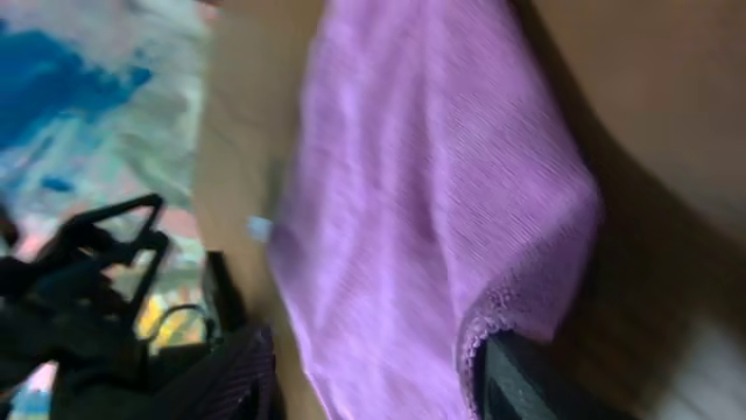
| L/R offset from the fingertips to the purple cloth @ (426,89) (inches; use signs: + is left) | -1.0 |
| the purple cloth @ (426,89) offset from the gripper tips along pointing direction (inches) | 4.4 |
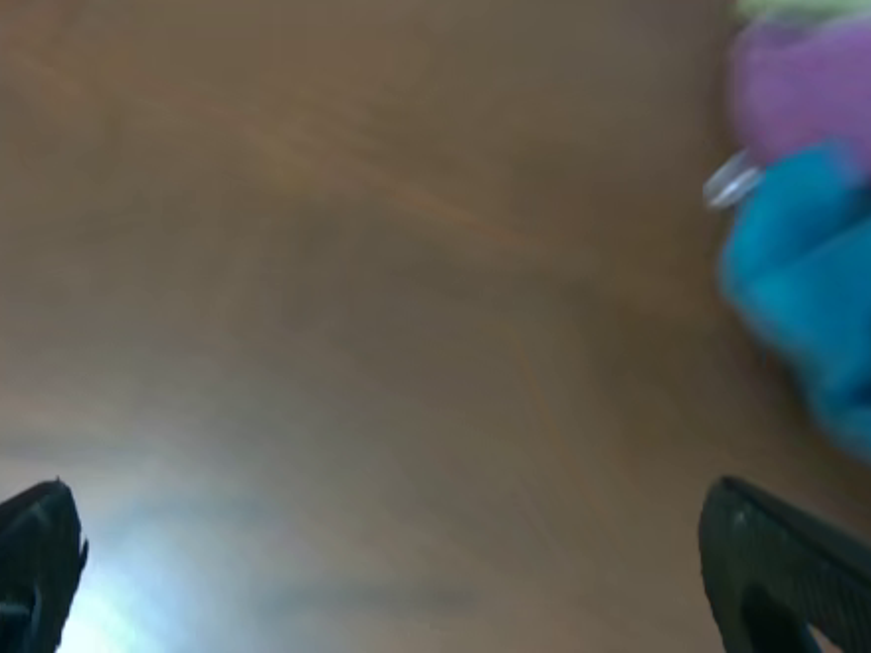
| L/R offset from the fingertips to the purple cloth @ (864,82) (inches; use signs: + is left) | -10.3 |
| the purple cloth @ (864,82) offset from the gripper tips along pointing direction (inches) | 11.5 |
